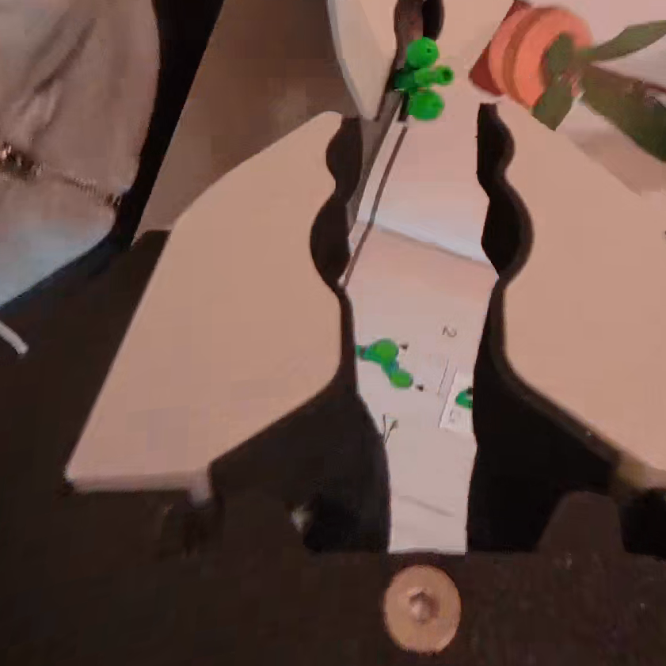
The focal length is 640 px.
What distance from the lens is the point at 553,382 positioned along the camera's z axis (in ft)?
0.24

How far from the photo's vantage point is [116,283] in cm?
9.1

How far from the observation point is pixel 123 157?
14.56 inches

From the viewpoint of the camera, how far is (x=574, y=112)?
0.26 meters

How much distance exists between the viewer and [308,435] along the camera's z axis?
0.246ft
